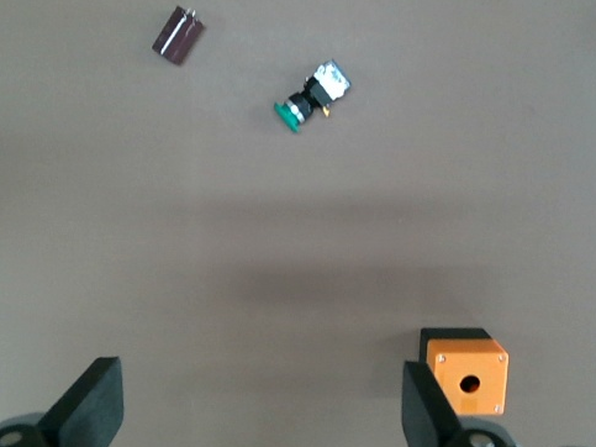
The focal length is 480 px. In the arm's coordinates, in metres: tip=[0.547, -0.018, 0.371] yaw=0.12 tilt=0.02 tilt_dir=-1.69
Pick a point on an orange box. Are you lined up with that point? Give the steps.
Orange box: at (467, 371)
Where the gripper would land: (286, 206)
Gap right in the picture ≈ 0.189 m
Gap up in the picture ≈ -0.171 m
Picture right, in the arm's axes = (cos(yaw), sin(yaw)) = (cos(0.12), sin(0.12)) = (0.993, 0.120)
Picture up, in the arm's axes = (-sin(yaw), cos(yaw)) = (-0.120, 0.993)
Move = gap right × picture right + gap up × picture up = 0.189 × (0.993, 0.120) + (-0.171) × (-0.120, 0.993) = (0.208, -0.147) m
Goal = tip + move = (0.547, -0.018) + (0.208, -0.147) = (0.755, -0.165) m
Distance to move = √(0.208² + (-0.147)²) = 0.255 m
Lined up (within 0.02 m)? 0.255 ≥ 0.02, so no
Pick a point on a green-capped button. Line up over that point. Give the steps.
Green-capped button: at (311, 96)
Where the gripper would land: (286, 206)
Gap right in the picture ≈ 0.028 m
Gap up in the picture ≈ 0.117 m
Picture right, in the arm's axes = (cos(yaw), sin(yaw)) = (cos(0.12), sin(0.12)) = (0.993, 0.120)
Picture up, in the arm's axes = (-sin(yaw), cos(yaw)) = (-0.120, 0.993)
Move = gap right × picture right + gap up × picture up = 0.028 × (0.993, 0.120) + 0.117 × (-0.120, 0.993) = (0.014, 0.120) m
Goal = tip + move = (0.547, -0.018) + (0.014, 0.120) = (0.561, 0.102) m
Distance to move = √(0.014² + 0.120²) = 0.121 m
Lined up before moving (within 0.02 m)? 0.121 ≥ 0.02, so no
